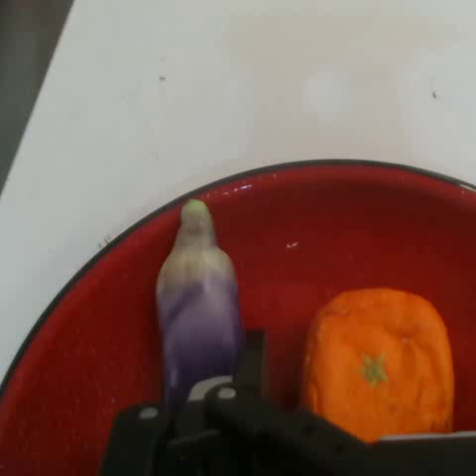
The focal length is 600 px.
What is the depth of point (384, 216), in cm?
23.9
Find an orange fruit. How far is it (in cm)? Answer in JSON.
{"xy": [377, 360], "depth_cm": 19.0}
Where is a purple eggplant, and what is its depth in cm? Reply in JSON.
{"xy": [198, 302], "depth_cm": 21.3}
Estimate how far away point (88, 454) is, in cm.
23.0
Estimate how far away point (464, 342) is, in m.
0.236
